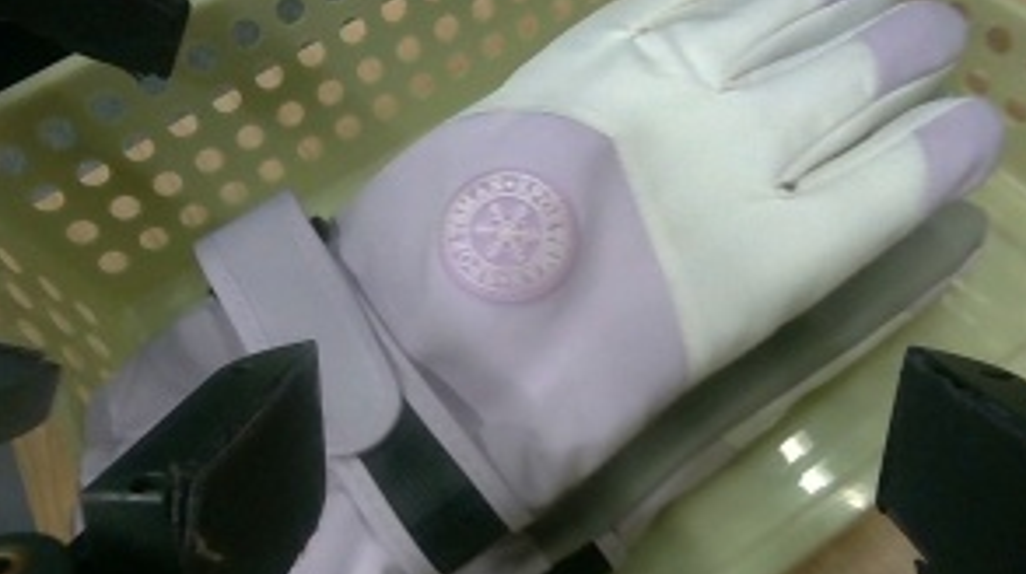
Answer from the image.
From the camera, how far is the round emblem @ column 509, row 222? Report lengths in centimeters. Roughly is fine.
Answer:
17cm, roughly.
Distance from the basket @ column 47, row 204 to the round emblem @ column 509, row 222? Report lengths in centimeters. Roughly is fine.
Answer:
Estimated: 15cm.
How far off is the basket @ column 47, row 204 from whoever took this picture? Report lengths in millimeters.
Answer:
It's roughly 223mm from the lens.
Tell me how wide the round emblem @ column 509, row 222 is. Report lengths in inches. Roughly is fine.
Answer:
Close to 1in.
